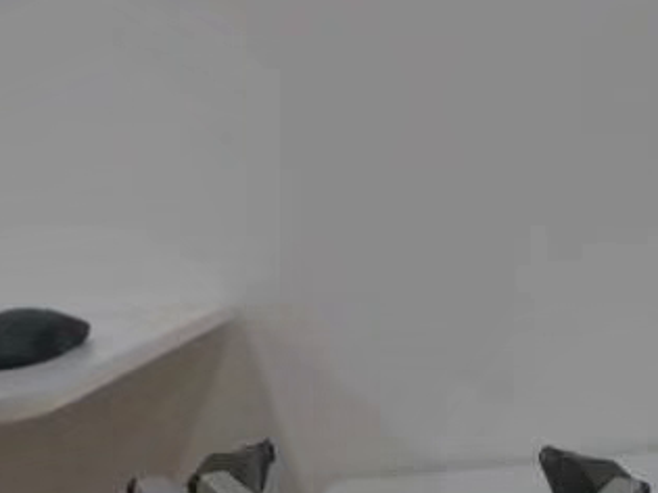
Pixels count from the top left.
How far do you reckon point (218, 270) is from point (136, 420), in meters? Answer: Roughly 0.200 meters.
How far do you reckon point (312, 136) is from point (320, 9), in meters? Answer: Roughly 0.121 meters.
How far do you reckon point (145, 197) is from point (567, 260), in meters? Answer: Roughly 0.438 meters.
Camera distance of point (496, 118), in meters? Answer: Close to 0.664 meters.
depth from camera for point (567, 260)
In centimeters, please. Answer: Somewhere near 66.7 centimeters.
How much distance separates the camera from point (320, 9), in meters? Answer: Roughly 0.682 meters.
